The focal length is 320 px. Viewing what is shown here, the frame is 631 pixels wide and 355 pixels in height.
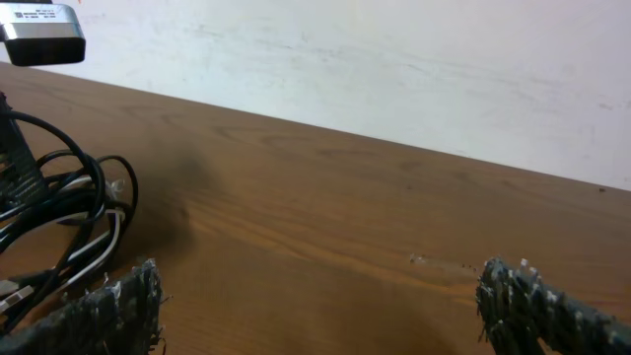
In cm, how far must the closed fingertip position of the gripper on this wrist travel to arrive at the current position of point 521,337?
5.5

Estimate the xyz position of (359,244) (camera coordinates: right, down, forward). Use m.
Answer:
(0.052, 0.075, 0.355)

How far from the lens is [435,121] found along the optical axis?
0.572m

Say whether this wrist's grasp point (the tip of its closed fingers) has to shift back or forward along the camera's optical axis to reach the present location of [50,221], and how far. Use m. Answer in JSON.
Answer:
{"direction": "forward", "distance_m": 0.113}

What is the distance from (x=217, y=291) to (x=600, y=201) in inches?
23.14

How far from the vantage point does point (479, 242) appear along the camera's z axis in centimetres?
38.3

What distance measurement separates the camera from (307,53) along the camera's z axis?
0.572 meters

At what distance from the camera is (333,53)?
22.10 inches

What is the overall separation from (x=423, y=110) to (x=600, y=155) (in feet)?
0.984

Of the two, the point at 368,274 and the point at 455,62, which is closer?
the point at 368,274

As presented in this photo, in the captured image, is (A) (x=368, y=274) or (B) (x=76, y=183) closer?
(B) (x=76, y=183)

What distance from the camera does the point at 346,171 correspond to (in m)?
0.490

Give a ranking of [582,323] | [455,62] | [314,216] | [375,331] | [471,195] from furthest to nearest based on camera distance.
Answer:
[455,62], [471,195], [314,216], [375,331], [582,323]

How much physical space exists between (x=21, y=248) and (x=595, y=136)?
0.782 m

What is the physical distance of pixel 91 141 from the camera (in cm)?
47.9

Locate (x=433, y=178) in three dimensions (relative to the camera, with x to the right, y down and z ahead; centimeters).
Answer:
(18.9, 0.4, 50.0)

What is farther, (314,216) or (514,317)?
(314,216)

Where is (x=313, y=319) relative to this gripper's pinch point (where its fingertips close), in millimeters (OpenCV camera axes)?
(1, 86, 174)

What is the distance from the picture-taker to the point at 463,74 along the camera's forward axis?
0.526 meters

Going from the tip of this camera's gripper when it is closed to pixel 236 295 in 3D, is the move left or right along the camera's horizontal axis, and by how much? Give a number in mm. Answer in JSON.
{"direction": "left", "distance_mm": 67}

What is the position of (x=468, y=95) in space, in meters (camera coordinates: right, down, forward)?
(0.264, -0.137, 0.538)

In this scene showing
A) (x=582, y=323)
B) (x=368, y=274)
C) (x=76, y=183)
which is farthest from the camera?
(x=368, y=274)

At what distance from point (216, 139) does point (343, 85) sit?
245 mm

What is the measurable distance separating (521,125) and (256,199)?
461mm

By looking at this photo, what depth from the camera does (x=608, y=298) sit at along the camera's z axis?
1.079ft

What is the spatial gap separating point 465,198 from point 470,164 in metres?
0.125

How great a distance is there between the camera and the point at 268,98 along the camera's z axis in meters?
0.629
